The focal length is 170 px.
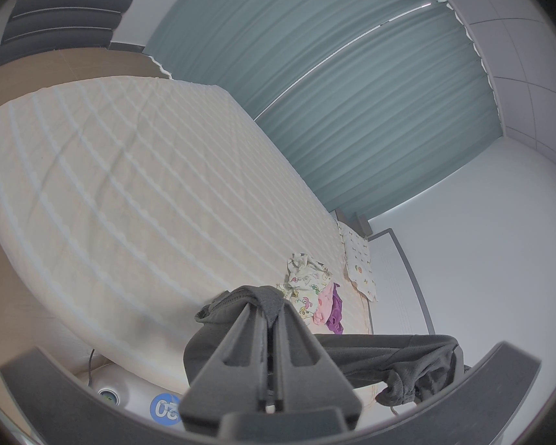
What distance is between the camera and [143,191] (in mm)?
318

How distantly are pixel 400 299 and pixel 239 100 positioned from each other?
7.309 feet

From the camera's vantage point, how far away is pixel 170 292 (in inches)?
11.20

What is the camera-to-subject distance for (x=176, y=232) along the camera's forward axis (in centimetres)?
35.3

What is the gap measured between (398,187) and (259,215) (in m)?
1.795

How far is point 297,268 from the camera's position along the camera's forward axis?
63.0 cm

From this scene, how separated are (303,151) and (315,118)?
0.348m

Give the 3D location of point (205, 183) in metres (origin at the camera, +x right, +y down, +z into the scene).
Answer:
(-0.229, -0.123, 0.497)

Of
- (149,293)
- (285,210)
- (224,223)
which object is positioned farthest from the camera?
(285,210)

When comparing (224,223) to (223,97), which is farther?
(223,97)

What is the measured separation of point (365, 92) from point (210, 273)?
5.798 ft

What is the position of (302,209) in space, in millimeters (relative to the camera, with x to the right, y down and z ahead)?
(159, -80, 1075)

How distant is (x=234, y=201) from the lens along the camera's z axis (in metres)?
0.575

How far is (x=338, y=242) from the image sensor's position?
1.344 metres

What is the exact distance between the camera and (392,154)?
4.748 feet

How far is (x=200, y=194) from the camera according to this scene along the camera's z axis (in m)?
0.461

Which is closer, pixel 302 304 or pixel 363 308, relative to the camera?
pixel 302 304

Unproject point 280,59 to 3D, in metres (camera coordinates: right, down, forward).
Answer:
(0.045, -1.423, 1.092)

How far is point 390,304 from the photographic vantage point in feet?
3.621

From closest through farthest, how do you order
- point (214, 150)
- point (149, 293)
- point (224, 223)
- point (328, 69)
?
point (149, 293), point (224, 223), point (214, 150), point (328, 69)

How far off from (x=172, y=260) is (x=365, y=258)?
1.521 metres

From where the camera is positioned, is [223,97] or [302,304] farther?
[223,97]

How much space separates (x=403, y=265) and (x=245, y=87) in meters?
2.140
